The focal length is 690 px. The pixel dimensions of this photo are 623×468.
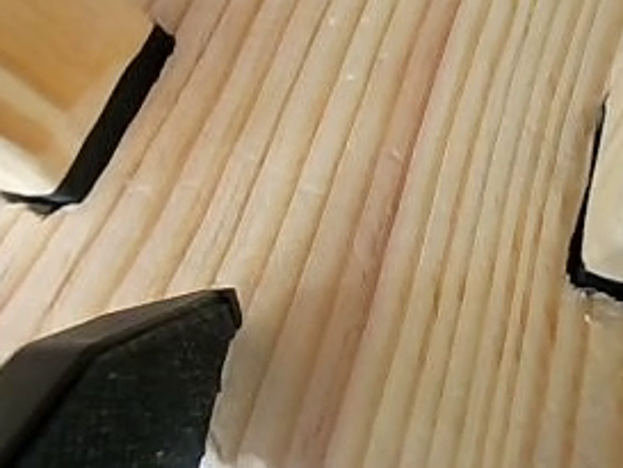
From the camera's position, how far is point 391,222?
0.364 ft

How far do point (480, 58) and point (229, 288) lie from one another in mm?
60

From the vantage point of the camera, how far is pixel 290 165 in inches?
4.74

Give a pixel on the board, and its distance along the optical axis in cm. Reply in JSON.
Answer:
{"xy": [409, 144], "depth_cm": 11.7}

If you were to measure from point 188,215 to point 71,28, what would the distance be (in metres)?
0.034

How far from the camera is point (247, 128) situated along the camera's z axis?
0.415 ft

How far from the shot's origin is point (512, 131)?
11.4cm

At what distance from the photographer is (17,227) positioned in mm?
128

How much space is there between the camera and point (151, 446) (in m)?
0.080

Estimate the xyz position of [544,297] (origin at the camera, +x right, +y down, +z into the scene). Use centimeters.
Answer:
(3.4, 1.0, 9.8)

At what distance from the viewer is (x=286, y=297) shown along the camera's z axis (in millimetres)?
109

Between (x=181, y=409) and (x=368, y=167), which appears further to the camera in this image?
(x=368, y=167)

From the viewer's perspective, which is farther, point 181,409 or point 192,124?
point 192,124

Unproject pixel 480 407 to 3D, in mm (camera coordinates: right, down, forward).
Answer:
(23, 24, 93)

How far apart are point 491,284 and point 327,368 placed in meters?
0.028

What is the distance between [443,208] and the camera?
4.32 inches
